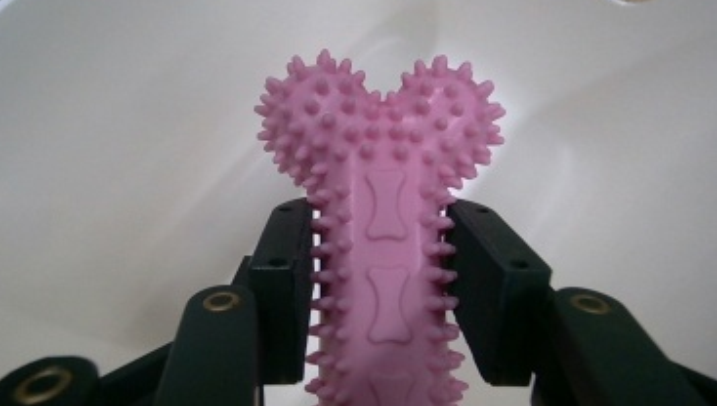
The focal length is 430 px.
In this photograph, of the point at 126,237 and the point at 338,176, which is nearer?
the point at 338,176

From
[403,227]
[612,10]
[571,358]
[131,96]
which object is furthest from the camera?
[612,10]

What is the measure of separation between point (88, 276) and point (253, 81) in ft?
0.384

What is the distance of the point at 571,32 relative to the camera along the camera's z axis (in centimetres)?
20.9

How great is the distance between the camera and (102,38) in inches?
5.17

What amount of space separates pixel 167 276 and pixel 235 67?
0.114 metres

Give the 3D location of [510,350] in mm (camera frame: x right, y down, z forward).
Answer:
(27, 26, 75)

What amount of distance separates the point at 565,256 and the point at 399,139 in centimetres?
19.2

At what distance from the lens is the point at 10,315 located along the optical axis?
0.442 ft

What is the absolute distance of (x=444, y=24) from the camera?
256 mm

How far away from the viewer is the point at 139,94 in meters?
0.156

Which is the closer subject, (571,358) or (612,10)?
(571,358)

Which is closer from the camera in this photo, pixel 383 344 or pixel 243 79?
pixel 383 344

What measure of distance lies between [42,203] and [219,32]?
0.308 feet

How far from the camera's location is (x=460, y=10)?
243 mm

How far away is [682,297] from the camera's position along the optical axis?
0.236m

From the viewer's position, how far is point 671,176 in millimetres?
234

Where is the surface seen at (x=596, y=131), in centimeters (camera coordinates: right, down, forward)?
(12.8, -3.8, 23.5)

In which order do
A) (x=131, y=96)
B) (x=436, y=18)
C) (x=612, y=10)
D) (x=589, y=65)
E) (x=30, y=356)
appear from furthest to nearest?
1. (x=436, y=18)
2. (x=589, y=65)
3. (x=612, y=10)
4. (x=131, y=96)
5. (x=30, y=356)

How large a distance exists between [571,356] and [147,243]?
0.670 feet

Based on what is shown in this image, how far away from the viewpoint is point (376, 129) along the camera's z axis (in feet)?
0.282

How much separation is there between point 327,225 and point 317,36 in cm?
17.1

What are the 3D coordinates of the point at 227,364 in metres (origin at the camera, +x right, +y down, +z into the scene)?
(-0.017, 0.021, 0.054)
